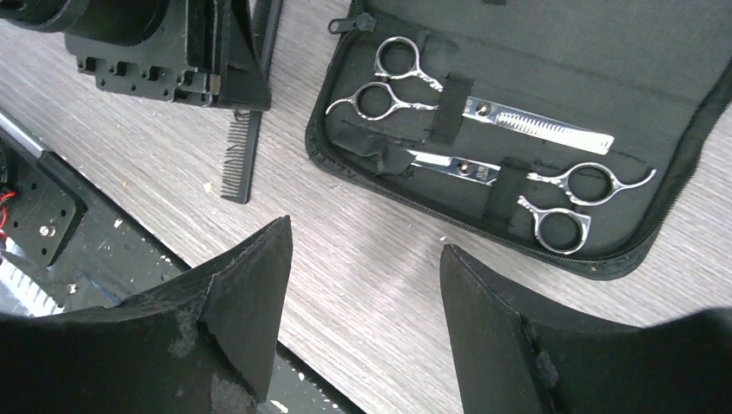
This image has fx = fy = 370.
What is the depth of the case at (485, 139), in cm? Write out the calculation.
True size ≈ 22.5 cm
Edges: (306, 139), (704, 139)
Size in pixels = 704 - 306 = 398 px
Depth = focal length * true size / size in pixels = 370 * 22.5 / 398 = 20.9 cm
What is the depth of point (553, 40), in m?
0.21
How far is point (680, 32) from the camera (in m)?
0.20
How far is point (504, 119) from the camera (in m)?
0.22
